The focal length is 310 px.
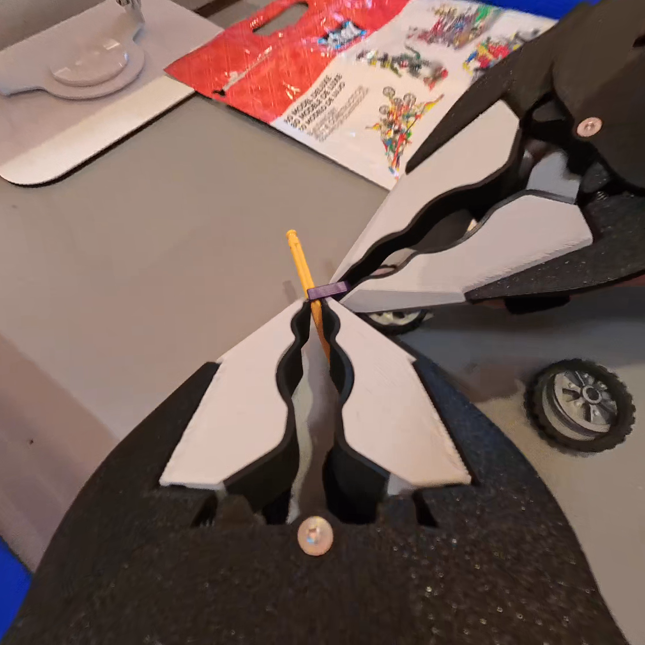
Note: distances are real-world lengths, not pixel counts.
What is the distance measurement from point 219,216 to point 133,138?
0.106 meters

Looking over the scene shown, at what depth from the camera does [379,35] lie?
0.298m

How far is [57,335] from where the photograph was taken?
180 millimetres

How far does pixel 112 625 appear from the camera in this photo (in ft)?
0.132

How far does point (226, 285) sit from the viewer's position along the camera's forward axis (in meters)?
0.195

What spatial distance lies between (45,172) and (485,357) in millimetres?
318

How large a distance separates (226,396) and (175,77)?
0.303 meters

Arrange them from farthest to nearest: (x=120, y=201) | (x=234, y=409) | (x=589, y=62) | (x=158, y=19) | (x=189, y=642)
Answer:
(x=158, y=19), (x=120, y=201), (x=589, y=62), (x=234, y=409), (x=189, y=642)

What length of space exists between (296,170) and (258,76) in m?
0.101

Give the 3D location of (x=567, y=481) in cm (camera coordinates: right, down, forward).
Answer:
(12.1, 7.9, 15.2)

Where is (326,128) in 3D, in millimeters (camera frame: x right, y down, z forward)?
(3, -150, 250)

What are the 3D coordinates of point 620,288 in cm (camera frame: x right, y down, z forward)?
(18.5, -2.1, 19.7)

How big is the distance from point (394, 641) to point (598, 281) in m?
0.111

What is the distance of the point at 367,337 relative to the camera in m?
0.106

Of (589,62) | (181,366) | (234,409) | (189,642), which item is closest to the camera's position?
(189,642)

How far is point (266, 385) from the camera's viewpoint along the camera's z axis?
85 mm

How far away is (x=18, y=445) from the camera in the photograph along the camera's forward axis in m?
0.155

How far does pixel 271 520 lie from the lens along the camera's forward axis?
143 mm

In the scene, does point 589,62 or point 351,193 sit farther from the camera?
point 351,193

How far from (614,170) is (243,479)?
0.439 feet

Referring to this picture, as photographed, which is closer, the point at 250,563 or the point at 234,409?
the point at 250,563

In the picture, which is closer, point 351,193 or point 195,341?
point 195,341

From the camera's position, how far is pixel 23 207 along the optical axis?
21.7 cm
